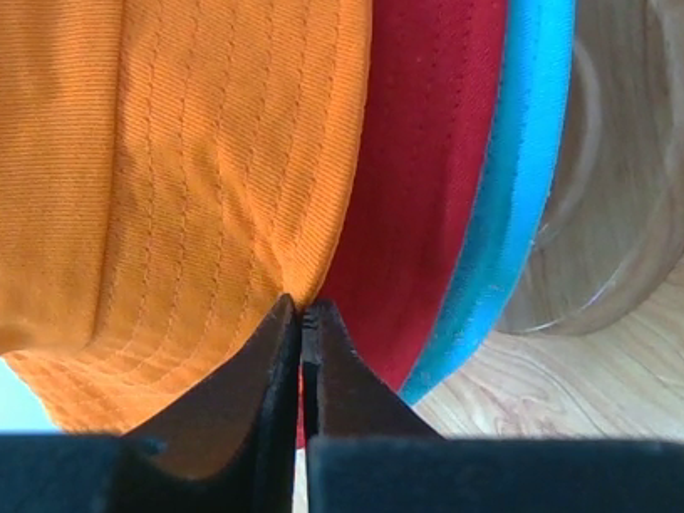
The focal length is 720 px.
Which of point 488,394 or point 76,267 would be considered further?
point 488,394

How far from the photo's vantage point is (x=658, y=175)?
0.745ft

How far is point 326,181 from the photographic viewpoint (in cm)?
13.9

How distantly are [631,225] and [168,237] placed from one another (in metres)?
0.16

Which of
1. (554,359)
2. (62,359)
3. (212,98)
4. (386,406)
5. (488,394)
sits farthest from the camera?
(488,394)

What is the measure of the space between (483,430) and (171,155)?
23.1cm

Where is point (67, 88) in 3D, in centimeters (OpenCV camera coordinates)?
(-5.4, -3.3, 14.0)

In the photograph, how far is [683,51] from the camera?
0.23m

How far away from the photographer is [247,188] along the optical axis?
0.14m

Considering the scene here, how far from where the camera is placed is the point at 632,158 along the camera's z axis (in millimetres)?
236

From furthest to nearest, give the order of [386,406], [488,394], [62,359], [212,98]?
[488,394] > [62,359] > [212,98] > [386,406]

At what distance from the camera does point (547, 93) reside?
0.456 feet

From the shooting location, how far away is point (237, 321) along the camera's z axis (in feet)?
0.51

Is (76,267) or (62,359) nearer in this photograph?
(76,267)

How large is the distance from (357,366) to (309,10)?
7.4 centimetres

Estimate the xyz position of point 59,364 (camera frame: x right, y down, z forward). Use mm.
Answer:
(-70, 27, 179)

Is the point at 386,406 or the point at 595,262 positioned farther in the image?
the point at 595,262

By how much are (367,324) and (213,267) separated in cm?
3.6

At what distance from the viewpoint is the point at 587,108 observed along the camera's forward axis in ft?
0.84

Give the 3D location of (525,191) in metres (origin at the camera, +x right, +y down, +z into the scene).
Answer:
(0.037, -0.013, 0.145)

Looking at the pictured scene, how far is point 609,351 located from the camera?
0.26 m

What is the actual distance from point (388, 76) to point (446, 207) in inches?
1.16
